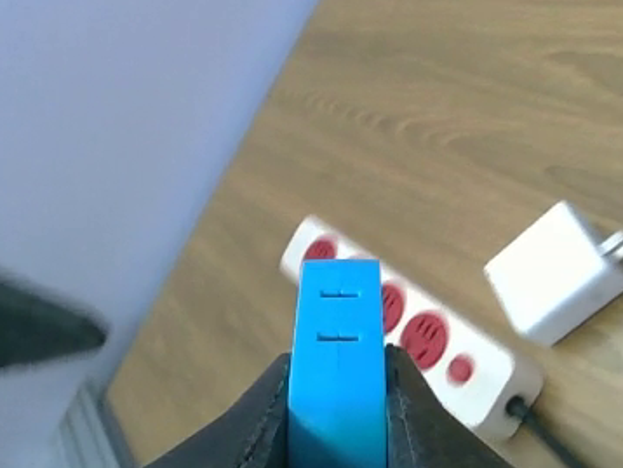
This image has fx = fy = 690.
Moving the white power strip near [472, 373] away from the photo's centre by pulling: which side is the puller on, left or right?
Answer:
Right
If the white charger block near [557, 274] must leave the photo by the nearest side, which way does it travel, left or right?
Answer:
Right
